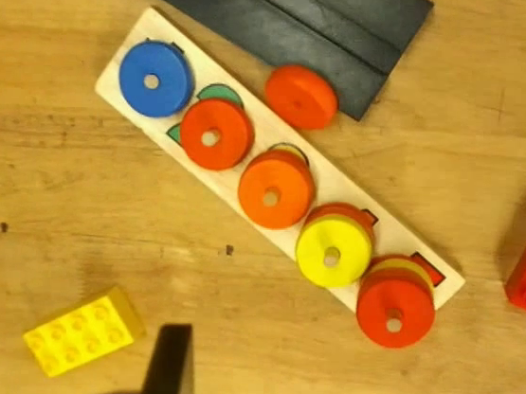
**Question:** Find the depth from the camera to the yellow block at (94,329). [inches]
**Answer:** 15.9 inches

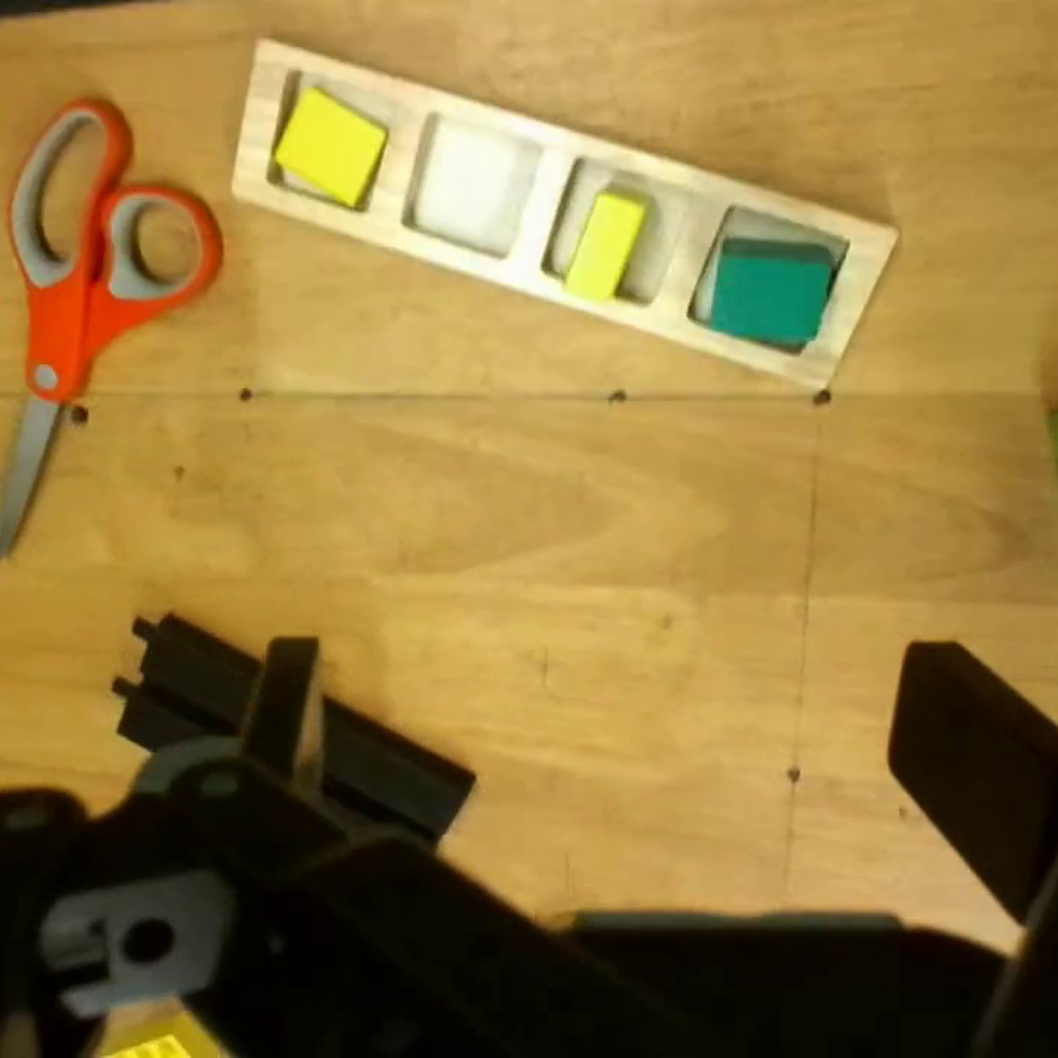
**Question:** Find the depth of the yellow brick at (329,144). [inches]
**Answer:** 14.3 inches

